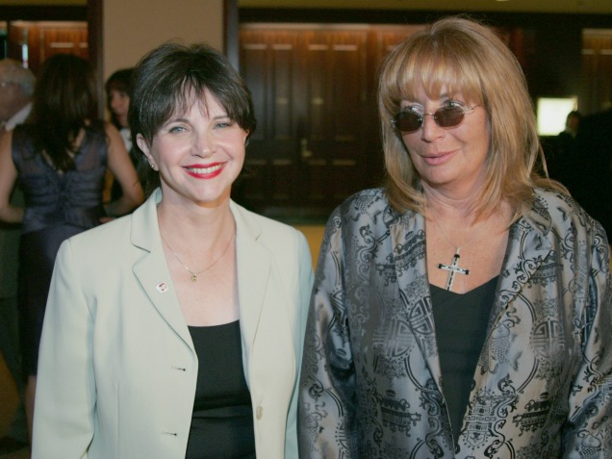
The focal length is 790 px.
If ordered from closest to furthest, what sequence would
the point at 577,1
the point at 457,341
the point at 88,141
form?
1. the point at 457,341
2. the point at 88,141
3. the point at 577,1

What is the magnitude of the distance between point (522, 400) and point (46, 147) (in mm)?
2655

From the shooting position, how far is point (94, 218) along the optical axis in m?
3.77

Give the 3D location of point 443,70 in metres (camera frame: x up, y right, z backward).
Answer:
(0.38, 0.32, -1.88)

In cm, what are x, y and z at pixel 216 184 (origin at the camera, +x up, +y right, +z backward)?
(11, -22, -198)

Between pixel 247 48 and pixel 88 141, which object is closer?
pixel 88 141

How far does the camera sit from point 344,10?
13.4 meters

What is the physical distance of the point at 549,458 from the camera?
1876 mm

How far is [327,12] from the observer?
13.3 metres

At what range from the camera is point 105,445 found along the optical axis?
1.95 m

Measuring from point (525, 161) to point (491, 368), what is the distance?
0.59 m

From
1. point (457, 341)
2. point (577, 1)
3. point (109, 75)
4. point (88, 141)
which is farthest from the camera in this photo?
point (577, 1)

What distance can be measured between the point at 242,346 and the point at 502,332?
0.64 m

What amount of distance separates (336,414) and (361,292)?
1.02 ft

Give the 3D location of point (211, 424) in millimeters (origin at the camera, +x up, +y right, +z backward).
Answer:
(-485, -235, -1975)

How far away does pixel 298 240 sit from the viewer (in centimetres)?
224

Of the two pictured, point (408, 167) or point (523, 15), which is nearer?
point (408, 167)

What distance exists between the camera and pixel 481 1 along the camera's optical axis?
12.3 metres

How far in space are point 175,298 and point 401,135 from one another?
0.71 m

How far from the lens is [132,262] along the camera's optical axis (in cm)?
201

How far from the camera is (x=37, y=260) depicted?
12.0ft

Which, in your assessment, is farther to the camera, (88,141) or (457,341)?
(88,141)

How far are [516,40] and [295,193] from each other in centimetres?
456
